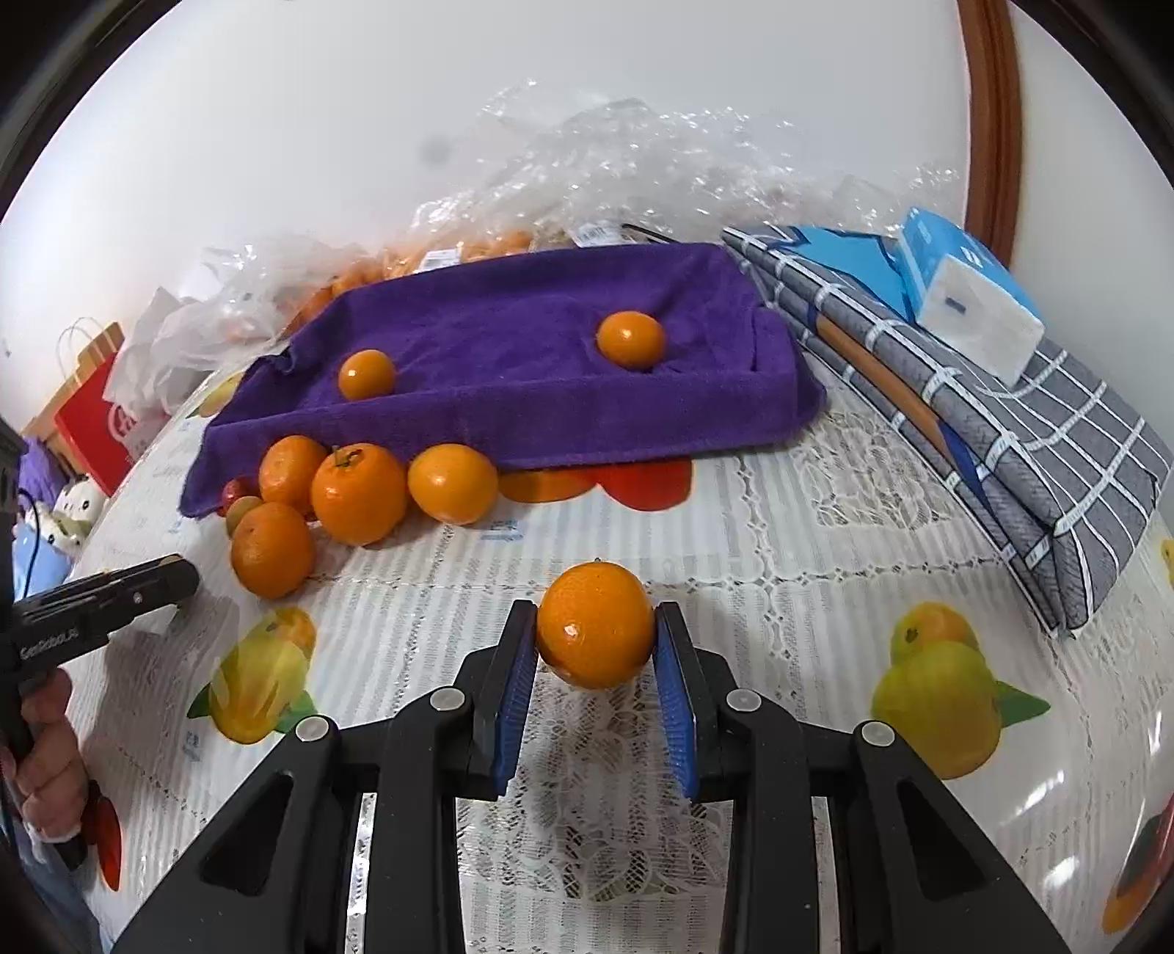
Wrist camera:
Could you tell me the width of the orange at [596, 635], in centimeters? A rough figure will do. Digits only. 3
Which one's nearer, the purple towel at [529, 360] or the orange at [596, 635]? orange
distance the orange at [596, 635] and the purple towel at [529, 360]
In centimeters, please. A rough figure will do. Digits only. 19
